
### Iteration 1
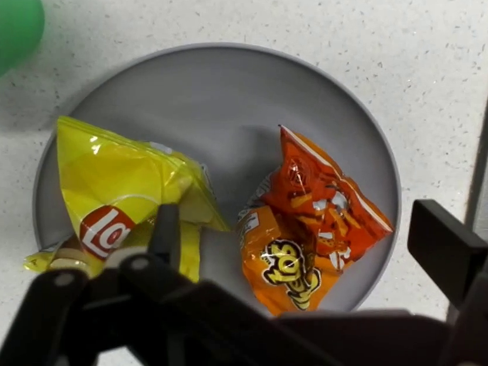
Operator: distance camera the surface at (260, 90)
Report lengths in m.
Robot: 0.286
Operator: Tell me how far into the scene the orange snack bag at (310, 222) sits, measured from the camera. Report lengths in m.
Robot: 0.259
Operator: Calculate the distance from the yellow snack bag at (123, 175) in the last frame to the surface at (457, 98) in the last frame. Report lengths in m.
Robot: 0.230
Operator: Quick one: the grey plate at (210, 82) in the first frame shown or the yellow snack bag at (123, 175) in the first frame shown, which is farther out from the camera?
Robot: grey plate

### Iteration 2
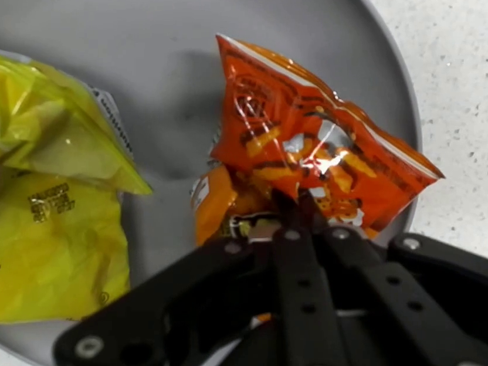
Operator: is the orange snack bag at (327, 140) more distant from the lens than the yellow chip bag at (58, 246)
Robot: no

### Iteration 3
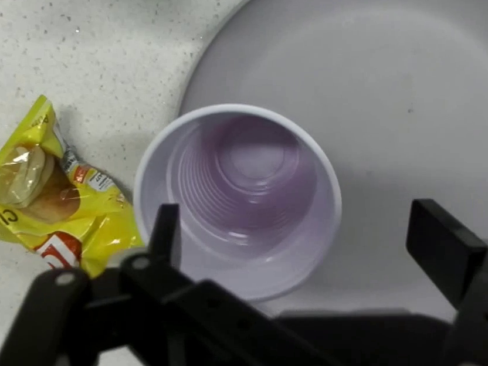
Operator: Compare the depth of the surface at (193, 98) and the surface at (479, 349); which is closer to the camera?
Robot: surface at (479, 349)
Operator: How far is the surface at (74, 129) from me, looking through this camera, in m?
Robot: 0.310
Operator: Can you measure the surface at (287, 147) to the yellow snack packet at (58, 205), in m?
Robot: 0.157
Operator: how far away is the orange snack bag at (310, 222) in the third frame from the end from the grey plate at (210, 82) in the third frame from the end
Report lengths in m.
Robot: 0.112
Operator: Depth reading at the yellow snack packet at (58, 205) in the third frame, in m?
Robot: 0.280
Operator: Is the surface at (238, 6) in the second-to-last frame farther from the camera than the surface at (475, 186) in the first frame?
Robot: no
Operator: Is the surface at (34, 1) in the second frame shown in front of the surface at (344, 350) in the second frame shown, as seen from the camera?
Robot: no
